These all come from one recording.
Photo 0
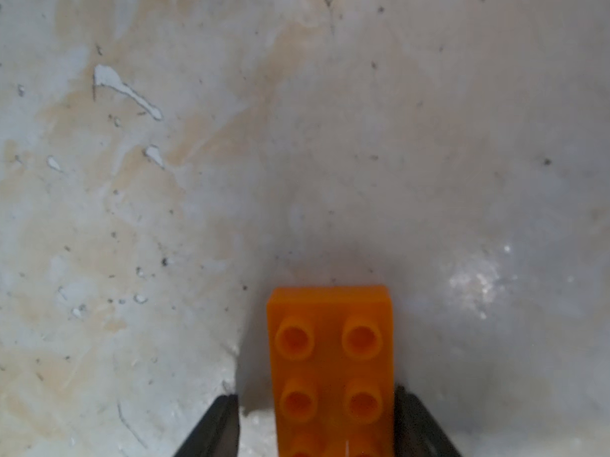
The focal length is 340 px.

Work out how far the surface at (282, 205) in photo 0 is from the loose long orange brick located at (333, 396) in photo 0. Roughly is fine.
Roughly 5 centimetres in a straight line.
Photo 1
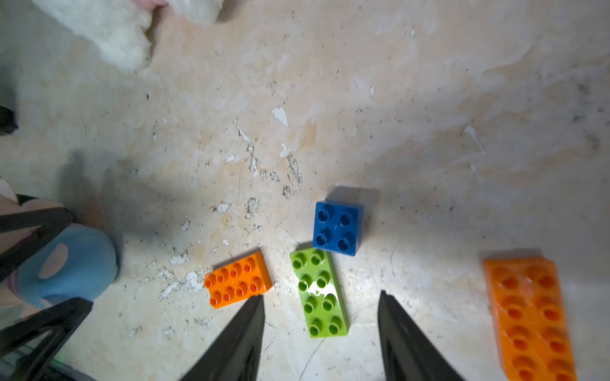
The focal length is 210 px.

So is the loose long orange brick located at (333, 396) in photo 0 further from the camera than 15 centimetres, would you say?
No.
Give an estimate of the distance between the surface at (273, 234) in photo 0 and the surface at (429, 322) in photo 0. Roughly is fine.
About 5 centimetres apart.
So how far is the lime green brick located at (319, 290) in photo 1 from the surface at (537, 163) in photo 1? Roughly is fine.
They're about 16 centimetres apart.
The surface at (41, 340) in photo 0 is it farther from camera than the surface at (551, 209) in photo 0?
Yes.
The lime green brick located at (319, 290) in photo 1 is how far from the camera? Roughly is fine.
17 centimetres from the camera.
